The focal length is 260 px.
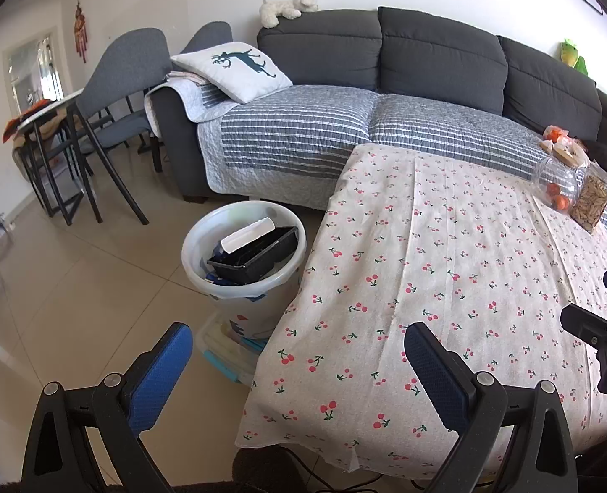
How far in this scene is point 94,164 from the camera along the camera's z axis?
1.677m

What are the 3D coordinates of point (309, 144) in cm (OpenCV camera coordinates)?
(1.6, -27.3, 65.4)

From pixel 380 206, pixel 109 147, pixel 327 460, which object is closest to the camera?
pixel 327 460

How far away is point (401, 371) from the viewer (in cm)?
19.9

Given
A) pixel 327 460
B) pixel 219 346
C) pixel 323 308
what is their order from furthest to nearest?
1. pixel 219 346
2. pixel 323 308
3. pixel 327 460

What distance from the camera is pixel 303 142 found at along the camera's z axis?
656 millimetres

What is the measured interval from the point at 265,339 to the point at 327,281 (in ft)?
0.729

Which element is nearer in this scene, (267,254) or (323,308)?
(323,308)

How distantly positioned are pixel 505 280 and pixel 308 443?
0.307m

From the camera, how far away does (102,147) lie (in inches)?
28.50

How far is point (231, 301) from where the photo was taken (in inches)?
12.85

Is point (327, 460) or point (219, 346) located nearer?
point (327, 460)

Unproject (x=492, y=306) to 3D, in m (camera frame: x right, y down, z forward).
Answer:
(0.223, 0.070, 0.239)

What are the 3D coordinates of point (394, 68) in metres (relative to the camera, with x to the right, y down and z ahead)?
(0.378, -0.740, 0.837)

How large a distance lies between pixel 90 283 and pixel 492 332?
3.613 feet

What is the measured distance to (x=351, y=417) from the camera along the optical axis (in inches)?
6.81

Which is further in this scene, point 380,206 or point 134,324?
point 134,324

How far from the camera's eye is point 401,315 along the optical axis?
24.2 cm

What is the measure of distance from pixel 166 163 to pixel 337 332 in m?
1.600

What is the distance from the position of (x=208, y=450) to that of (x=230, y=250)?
429 millimetres

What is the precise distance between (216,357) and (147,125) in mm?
915

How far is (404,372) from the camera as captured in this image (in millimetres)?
198

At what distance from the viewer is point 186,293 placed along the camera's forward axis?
2.248 ft
